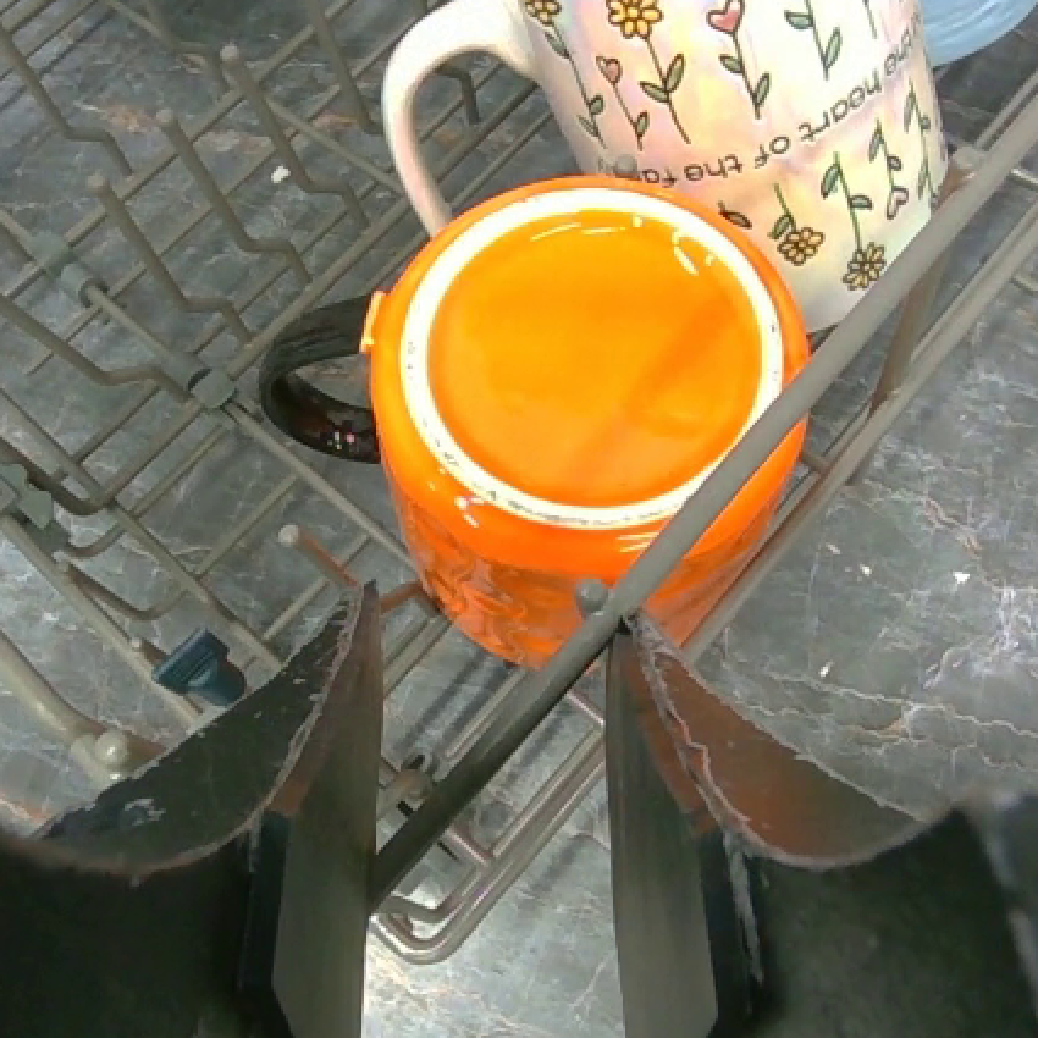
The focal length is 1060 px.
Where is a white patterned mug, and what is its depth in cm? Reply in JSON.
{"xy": [709, 35], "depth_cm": 21.4}
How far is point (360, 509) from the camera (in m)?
0.329
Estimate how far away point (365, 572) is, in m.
0.324
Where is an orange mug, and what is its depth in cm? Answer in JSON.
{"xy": [580, 340], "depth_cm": 20.0}
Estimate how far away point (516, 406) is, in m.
0.195
